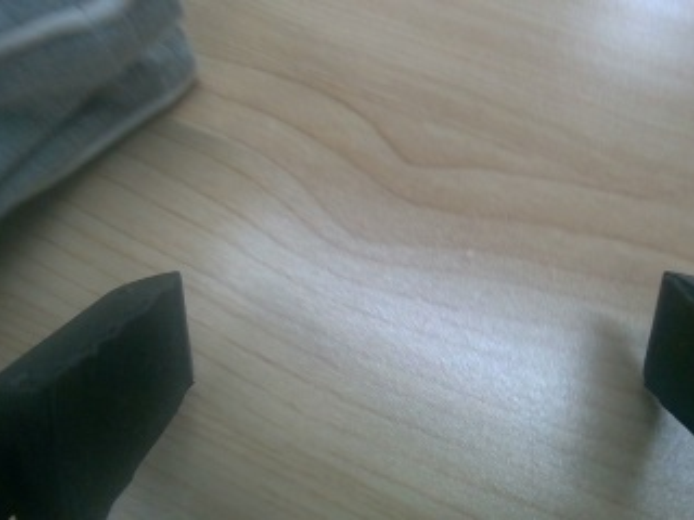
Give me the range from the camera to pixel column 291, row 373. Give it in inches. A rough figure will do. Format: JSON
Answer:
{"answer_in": 4}
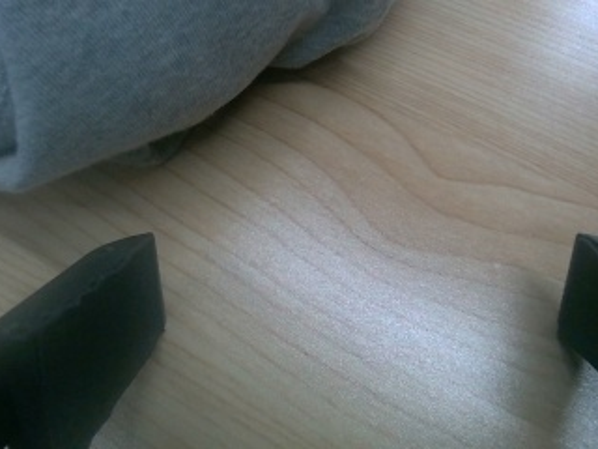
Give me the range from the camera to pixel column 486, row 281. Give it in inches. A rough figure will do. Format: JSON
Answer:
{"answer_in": 4}
